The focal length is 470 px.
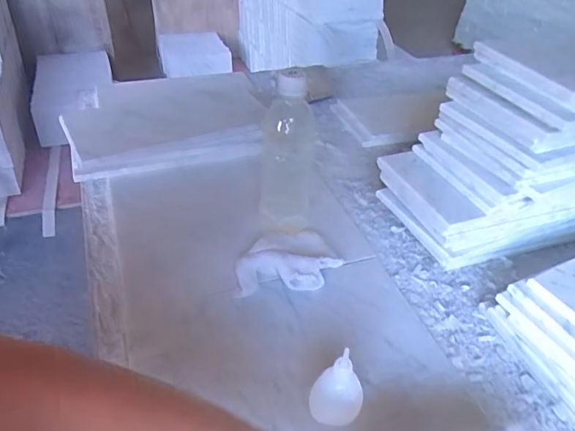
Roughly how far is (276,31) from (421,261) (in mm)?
1775

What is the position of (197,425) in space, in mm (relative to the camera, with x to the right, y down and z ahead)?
(-54, 128, 289)

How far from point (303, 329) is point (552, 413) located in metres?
0.252

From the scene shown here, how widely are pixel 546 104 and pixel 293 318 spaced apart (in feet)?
1.145

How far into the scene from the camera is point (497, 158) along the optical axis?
549 millimetres

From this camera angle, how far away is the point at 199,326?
48.8cm

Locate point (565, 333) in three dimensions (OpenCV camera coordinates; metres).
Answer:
(0.271, 0.115, 0.462)

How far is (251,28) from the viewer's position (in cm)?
228.7

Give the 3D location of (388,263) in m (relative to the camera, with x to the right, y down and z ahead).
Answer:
(0.128, 0.061, 0.601)

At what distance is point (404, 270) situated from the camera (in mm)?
595

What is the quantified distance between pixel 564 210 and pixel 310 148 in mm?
335

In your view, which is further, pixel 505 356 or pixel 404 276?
pixel 404 276

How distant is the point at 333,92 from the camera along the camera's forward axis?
100.5cm

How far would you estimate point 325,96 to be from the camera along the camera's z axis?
0.978 m

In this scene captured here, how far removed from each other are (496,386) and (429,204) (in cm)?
21.3

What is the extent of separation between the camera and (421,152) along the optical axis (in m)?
0.645

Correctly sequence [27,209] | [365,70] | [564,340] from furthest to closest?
[27,209], [365,70], [564,340]

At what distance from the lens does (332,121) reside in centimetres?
91.1

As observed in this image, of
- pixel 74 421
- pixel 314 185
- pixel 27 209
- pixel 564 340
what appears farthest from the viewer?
pixel 27 209

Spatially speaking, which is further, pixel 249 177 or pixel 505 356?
pixel 249 177

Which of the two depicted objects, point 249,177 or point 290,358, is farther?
point 249,177

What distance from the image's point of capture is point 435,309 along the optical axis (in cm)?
55.0

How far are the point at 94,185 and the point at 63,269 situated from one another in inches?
46.04
